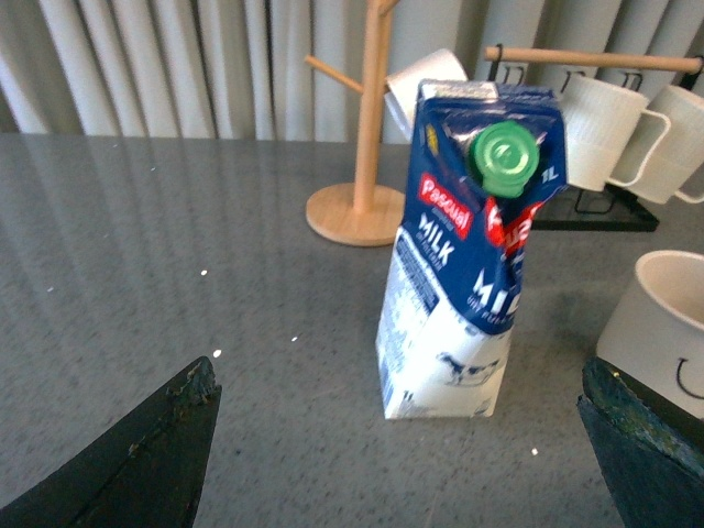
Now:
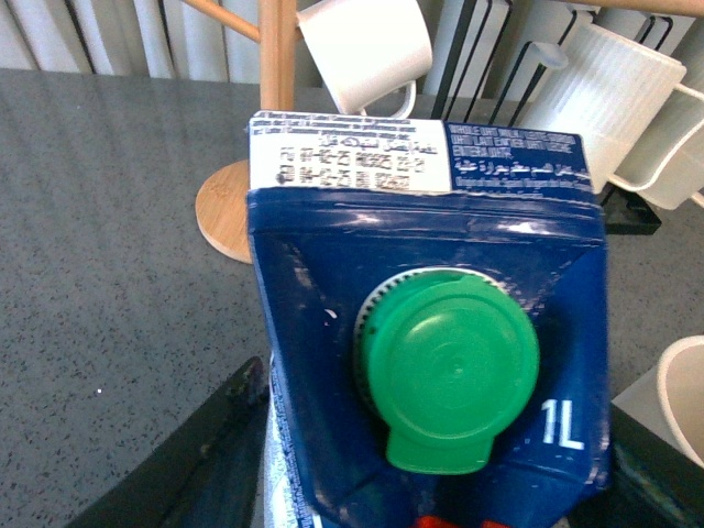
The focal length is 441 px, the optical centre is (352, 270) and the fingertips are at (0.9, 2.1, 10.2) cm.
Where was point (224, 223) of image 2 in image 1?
[328, 220]
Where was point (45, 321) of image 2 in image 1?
[217, 274]
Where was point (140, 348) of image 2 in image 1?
[280, 289]
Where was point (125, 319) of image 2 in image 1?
[268, 274]
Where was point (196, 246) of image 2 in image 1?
[308, 236]
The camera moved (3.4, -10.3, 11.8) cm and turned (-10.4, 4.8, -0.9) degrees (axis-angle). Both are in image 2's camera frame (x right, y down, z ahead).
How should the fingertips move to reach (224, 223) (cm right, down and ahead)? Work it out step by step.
In image 1: (328, 220)
Lens distortion: small
With the camera's turn undone = (328, 220) rotated by (10.4, -4.8, 0.9) degrees = (290, 135)
Disparity in y = 135 - 223 = -88 px
Pixels from centre = 135 - 270 = -135 px
Depth = (focal length * move down - pixels from centre * move ahead) / disparity = (441 * (-10.3) - (-135) * 11.8) / (-88) = (-4542.3 - (-1593)) / (-88) = -2949.3 / (-88) = 33.5 cm
Right of the camera = (x - centre x) * depth / focal length = (224 - 352) * 33.5 / 441 = -9.7 cm
Down from the camera = (y - centre y) * depth / focal length = (223 - 270) * 33.5 / 441 = -3.6 cm
From the fingertips = (right, down, depth) - fingertips = (-9.7, -3.6, 33.5) - (0.9, 2.1, 10.2) = (-10.6, -5.7, 23.3) cm
Is that point where the fingertips would close? no
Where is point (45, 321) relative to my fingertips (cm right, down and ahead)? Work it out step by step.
In image 1: (217, 274)
Lens distortion: small
With the camera's turn undone = (217, 274) rotated by (10.4, -4.8, 0.9) degrees = (173, 189)
Disparity in y = 189 - 321 = -132 px
Pixels from centre = 189 - 270 = -81 px
Depth = (focal length * move down - pixels from centre * move ahead) / disparity = (441 * (-10.3) - (-81) * 11.8) / (-132) = (-4542.3 - (-955.8)) / (-132) = -3586.5 / (-132) = 27.2 cm
Right of the camera: about -19.2 cm
Down from the camera: about 3.2 cm
From the fingertips = (right, down, depth) - fingertips = (-19.2, 3.2, 27.2) - (0.9, 2.1, 10.2) = (-20.1, 1.1, 17.0) cm
Is that point where the fingertips would close? no
